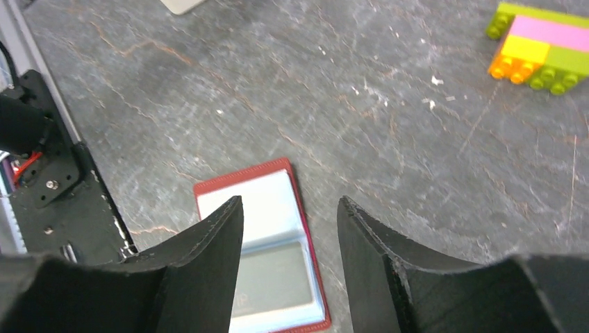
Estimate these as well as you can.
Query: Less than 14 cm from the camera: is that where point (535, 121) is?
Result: no
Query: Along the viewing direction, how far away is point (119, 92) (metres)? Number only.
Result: 0.379
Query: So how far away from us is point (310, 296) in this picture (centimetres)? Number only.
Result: 26.1
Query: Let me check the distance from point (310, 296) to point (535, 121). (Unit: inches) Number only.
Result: 9.8
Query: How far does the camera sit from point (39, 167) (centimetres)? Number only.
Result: 36.7
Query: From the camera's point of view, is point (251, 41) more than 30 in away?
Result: no
